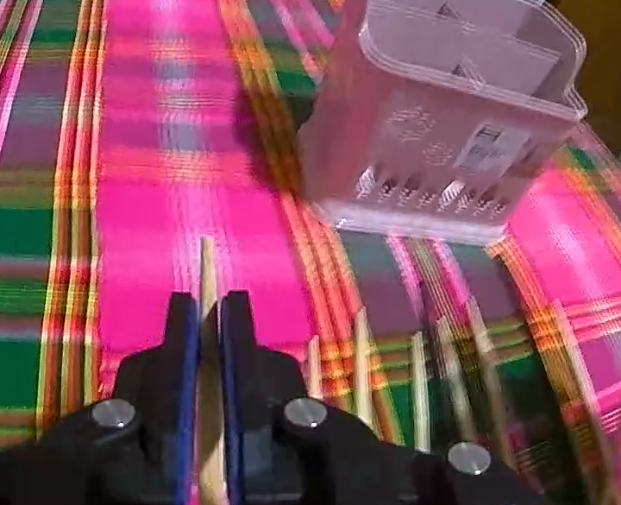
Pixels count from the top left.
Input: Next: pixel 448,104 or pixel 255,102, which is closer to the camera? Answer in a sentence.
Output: That would be pixel 448,104.
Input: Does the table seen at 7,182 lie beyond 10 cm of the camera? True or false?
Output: true
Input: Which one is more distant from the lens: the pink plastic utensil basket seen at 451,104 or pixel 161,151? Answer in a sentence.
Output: Pixel 161,151 is further.
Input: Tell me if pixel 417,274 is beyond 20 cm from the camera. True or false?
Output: true
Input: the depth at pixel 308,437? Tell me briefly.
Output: Close to 7.9 cm.
